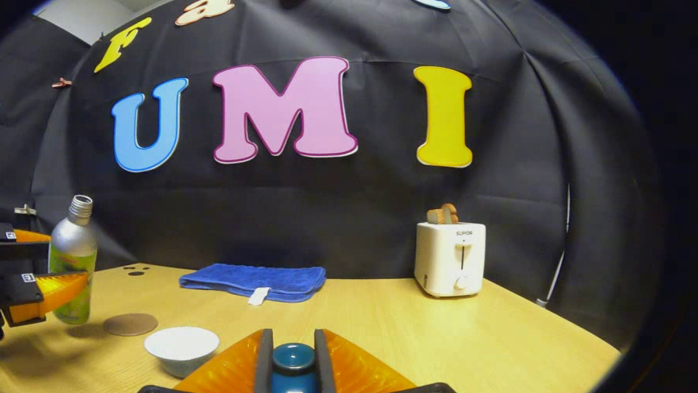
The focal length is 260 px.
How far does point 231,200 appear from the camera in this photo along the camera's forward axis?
2.096ft

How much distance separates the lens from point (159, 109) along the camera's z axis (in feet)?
2.01

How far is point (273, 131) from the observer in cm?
62.0

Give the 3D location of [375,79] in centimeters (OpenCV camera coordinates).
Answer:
(8.8, -35.1, 60.3)

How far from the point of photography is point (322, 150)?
2.036 ft

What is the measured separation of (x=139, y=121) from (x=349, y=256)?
873 millimetres

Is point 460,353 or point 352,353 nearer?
point 352,353

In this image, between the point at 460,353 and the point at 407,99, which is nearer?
the point at 460,353

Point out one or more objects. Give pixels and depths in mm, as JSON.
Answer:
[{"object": "coaster", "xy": [130, 323], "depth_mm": 235}, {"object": "teacup lid", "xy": [294, 379], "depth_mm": 85}, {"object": "open teacup", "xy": [181, 348], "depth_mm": 156}]

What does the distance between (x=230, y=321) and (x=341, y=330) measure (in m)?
0.19

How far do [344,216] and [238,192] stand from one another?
0.30 m

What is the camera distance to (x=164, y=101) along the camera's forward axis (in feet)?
2.01

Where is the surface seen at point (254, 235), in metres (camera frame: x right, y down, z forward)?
(-0.260, 0.122, 0.646)

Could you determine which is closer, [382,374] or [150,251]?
[382,374]

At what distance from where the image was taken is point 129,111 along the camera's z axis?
60.4 centimetres

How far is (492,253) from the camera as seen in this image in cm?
59.3

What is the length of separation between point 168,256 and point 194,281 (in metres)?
0.26

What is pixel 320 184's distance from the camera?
2.085 feet
